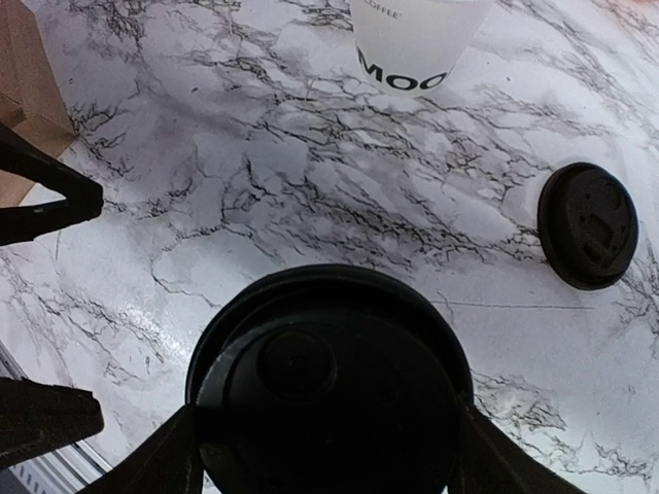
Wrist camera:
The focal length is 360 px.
If I crop a thin strip at a time from the right side, which of the black lid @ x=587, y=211 or the top cup stays in the picture longer?

the top cup

If the arm picks up objects in order from the right of the image to the left, which does it grab first, the black lid or the top cup?

the black lid

